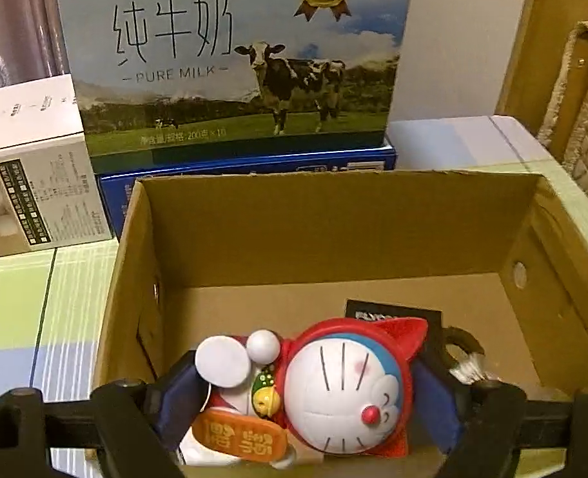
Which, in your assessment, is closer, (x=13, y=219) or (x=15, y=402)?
(x=15, y=402)

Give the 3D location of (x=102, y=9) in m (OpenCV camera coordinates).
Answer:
(-0.141, -0.167, 0.304)

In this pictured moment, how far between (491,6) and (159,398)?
2.491 feet

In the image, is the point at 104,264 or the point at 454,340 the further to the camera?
the point at 104,264

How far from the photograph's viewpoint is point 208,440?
0.134 metres

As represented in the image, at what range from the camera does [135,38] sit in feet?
1.072

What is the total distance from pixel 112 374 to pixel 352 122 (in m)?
0.294

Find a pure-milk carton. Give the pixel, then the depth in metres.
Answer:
(234,29), 0.340 metres

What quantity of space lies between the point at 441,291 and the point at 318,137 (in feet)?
0.604

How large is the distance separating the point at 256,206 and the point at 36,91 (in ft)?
0.918

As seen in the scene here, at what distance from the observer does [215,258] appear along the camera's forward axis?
0.409 metres

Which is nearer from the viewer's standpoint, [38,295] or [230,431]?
[230,431]

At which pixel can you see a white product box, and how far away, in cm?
(8, 178), 38.8 cm

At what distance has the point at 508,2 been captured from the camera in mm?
607

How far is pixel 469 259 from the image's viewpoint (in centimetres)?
43.9

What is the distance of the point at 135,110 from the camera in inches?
14.60

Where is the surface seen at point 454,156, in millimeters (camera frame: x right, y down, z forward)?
(210, -109, 604)

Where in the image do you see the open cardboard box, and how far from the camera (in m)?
[324,197], 0.369 m

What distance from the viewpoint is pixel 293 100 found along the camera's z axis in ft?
1.297

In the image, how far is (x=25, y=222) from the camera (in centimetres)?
42.8
